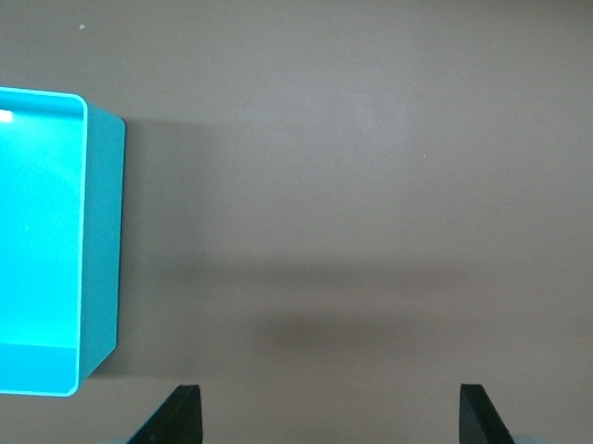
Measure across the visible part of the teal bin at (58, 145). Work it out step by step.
True span ≈ 32.1 cm
Edges: (59, 93), (59, 395)
Span in pixels = 395 − 93 = 302 px
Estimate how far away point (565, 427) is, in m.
0.614
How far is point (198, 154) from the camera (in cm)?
54.6
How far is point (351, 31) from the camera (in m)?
0.539
